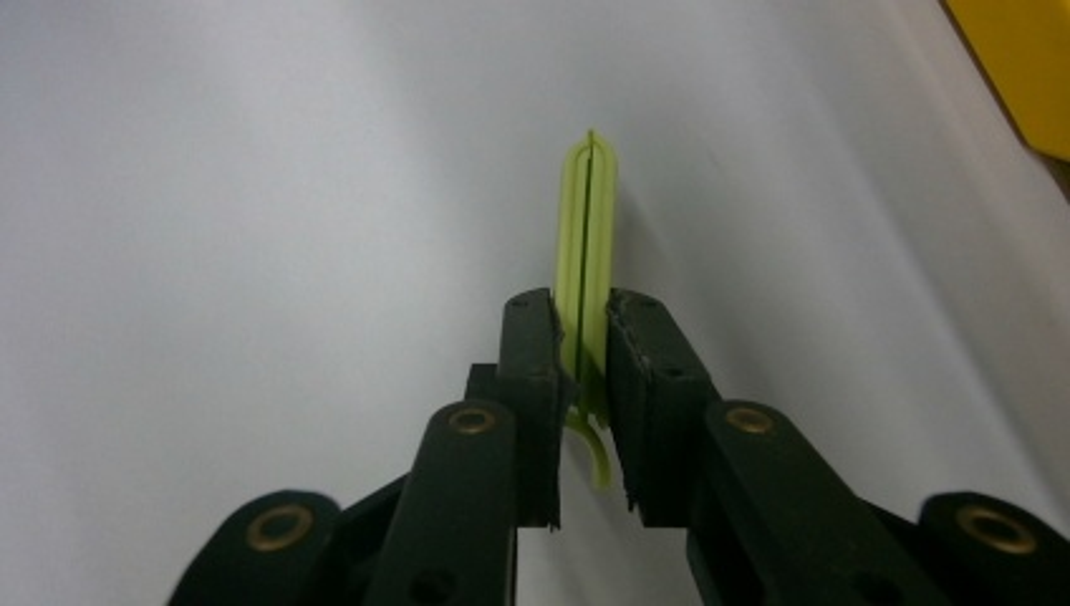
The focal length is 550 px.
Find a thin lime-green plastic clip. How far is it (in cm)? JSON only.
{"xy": [586, 241], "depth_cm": 8.5}
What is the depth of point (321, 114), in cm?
13.8
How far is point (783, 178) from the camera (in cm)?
13.9
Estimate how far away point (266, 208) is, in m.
0.133
